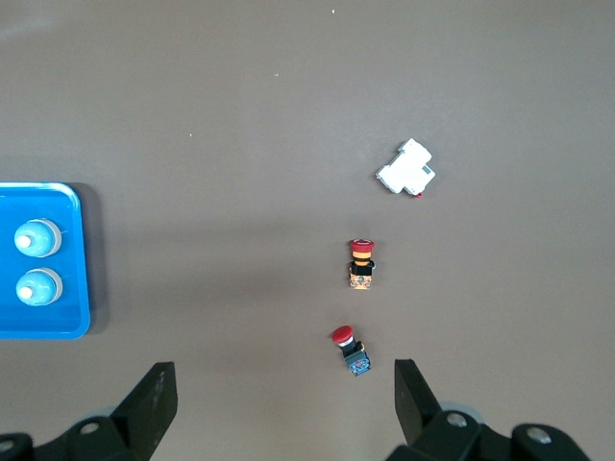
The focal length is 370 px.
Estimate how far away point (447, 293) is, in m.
0.628
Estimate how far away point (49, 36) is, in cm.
58.3
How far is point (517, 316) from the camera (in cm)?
63.0
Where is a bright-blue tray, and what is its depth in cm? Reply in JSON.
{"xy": [62, 319], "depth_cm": 64.6}
